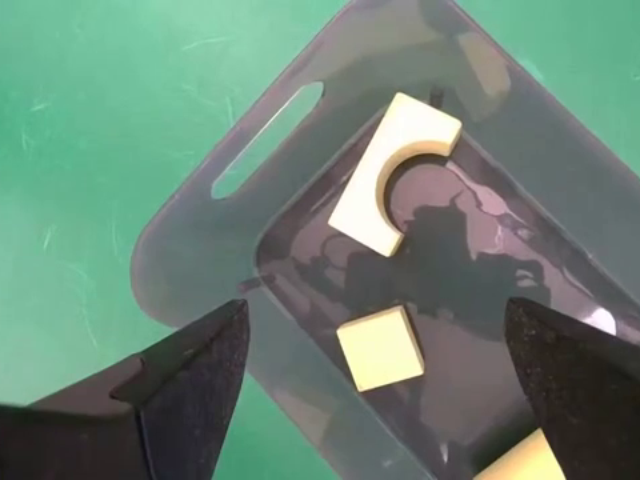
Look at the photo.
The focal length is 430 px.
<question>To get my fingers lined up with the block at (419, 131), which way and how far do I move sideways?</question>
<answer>Estimate: 0.023 metres to the right.</answer>
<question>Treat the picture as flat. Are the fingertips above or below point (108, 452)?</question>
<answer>The fingertips appear above point (108, 452) in the picture.</answer>
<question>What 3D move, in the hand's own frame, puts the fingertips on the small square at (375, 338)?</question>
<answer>Shift 0.007 metres to the right, 0.049 metres down and 0.065 metres forward.</answer>
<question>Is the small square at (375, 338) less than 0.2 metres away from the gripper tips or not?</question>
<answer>yep</answer>
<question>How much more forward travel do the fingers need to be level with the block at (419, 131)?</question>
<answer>0.078 metres along the approach axis.</answer>
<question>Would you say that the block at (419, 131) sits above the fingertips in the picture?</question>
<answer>Yep.</answer>
